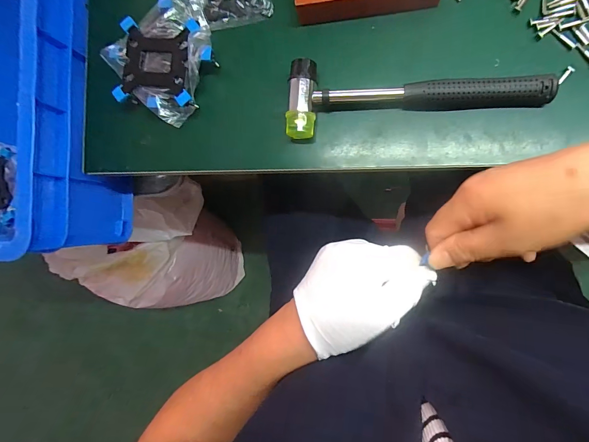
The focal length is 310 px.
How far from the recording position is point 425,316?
9.02 inches

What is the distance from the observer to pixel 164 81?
0.336 metres

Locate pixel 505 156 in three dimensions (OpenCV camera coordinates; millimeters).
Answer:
(200, -61, 278)

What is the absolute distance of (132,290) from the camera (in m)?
0.836

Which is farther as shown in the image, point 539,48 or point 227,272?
point 227,272

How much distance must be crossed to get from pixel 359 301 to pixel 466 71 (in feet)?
0.808

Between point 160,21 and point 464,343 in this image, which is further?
point 160,21

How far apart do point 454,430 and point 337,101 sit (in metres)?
0.267

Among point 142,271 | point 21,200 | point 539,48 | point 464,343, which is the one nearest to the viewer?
point 464,343

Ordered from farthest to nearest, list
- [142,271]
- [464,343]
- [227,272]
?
1. [227,272]
2. [142,271]
3. [464,343]

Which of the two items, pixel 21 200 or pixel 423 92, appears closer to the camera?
pixel 423 92

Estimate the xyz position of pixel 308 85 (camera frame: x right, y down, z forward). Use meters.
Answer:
(0.015, -0.134, 0.302)

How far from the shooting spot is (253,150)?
417 millimetres

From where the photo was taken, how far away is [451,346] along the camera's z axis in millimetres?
201

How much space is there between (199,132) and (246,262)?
828 mm

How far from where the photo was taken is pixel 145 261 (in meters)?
0.779

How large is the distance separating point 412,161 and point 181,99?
0.242m

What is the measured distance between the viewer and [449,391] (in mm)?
179

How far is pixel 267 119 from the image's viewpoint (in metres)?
0.396

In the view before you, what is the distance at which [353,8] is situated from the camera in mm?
291

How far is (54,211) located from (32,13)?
0.669 ft

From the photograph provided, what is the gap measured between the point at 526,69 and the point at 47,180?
0.495 m

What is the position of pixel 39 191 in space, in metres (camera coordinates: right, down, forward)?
(-0.262, -0.031, 0.345)
